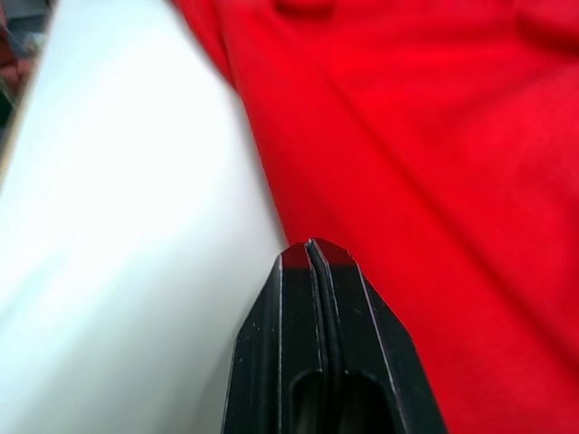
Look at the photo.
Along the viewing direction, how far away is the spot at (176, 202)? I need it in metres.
0.140

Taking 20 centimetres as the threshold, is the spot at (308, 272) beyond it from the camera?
no

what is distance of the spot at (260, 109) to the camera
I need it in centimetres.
15.8

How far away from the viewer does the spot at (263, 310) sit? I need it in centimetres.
6.6

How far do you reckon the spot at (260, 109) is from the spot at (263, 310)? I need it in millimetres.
112

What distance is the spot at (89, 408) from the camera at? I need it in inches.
3.7

